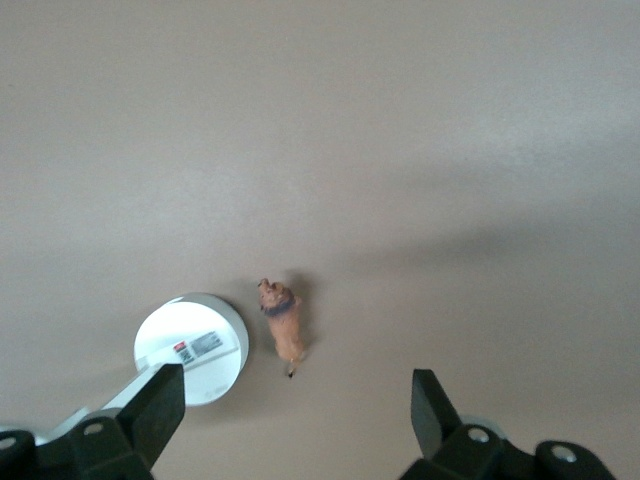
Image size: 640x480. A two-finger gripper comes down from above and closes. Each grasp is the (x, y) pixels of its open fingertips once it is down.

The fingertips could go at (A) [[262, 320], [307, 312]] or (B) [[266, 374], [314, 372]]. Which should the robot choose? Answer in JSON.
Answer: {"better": "A", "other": "misses"}

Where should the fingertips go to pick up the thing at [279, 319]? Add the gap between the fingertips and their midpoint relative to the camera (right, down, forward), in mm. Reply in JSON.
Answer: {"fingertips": [[261, 322], [308, 315]], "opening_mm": 50, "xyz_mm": [-39, 76, 396]}

